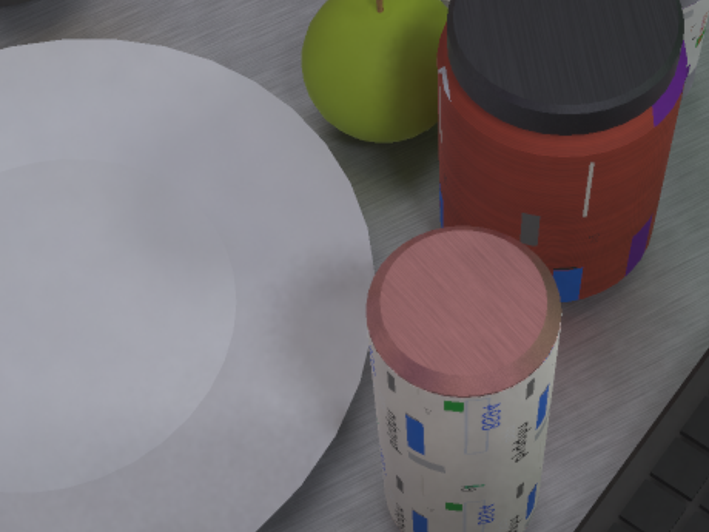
Between the plate at [39, 333] and the jar at [561, 102], the one that lies farther from the camera is the plate.
From the lens, the surface at [33, 182] is about 57.6cm away.
The surface at [194, 395] is at a depth of 52.3cm.
